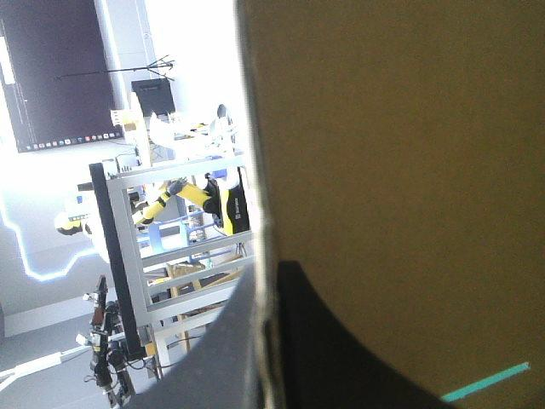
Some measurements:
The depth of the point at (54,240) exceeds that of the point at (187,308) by 257 centimetres.
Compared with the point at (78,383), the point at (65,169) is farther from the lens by 113 centimetres.
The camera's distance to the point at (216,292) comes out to 180 centimetres.
